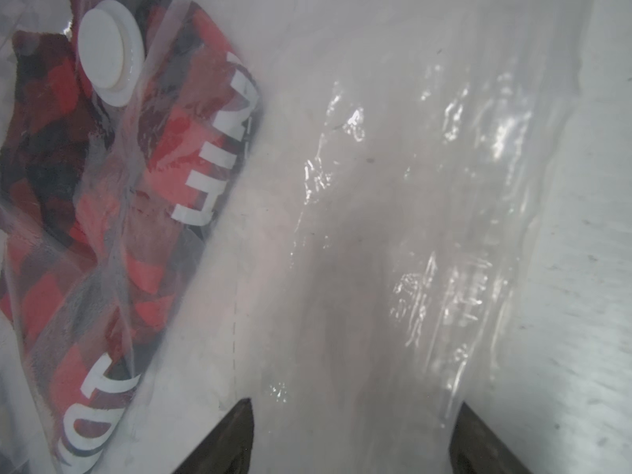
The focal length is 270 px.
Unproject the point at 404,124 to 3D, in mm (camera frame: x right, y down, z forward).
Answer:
(38, -44, 112)

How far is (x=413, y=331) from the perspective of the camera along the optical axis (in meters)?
0.101

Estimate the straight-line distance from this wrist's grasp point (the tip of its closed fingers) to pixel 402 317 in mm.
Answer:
40

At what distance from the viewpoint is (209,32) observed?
5.96 inches

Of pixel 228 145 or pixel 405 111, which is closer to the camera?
pixel 405 111

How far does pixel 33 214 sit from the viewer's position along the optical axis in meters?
0.212

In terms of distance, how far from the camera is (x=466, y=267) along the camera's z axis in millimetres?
95

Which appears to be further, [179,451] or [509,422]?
[179,451]

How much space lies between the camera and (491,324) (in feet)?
0.292

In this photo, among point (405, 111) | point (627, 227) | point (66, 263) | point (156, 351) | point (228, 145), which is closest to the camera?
point (627, 227)

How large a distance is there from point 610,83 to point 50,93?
1.017ft

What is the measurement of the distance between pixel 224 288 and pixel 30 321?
18.1cm

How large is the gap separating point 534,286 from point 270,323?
0.359 ft

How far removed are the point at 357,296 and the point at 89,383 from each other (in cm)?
18.2

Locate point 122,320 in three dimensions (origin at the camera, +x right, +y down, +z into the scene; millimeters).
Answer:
(-119, 49, 166)

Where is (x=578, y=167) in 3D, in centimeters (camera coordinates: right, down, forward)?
(8.5, -2.1, 8.3)

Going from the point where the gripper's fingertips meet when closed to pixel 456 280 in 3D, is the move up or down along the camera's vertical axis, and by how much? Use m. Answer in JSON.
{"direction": "up", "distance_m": 0.038}

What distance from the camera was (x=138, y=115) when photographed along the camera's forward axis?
6.10 inches

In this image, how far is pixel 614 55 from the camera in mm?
81

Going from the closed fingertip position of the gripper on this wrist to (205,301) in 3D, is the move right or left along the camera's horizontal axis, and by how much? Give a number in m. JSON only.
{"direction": "left", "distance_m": 0.068}

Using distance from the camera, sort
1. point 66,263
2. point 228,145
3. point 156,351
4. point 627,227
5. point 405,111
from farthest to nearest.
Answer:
point 66,263 > point 156,351 > point 228,145 > point 405,111 > point 627,227

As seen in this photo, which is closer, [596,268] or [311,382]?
[596,268]

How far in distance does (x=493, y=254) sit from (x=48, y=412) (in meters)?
0.295

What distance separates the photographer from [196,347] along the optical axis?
0.514 ft

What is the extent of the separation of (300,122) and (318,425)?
0.444 ft

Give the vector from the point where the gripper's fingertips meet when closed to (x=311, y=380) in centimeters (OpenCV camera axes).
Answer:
(-0.5, 0.8, 2.5)

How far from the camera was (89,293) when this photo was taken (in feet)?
0.620
